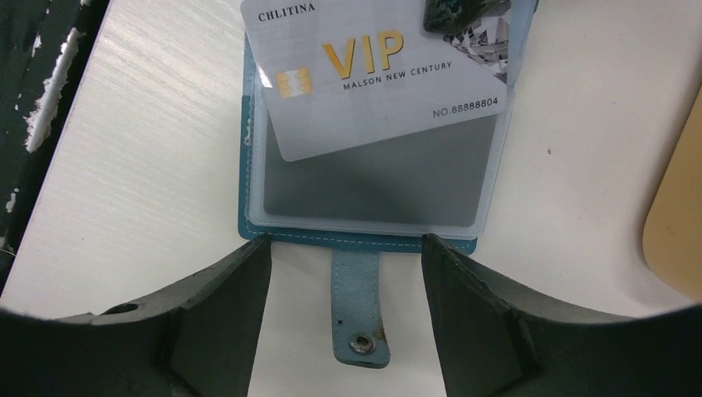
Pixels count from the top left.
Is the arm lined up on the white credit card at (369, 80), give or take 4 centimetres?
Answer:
No
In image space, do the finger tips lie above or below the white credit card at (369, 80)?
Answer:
Below
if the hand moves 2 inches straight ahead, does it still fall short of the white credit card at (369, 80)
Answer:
No
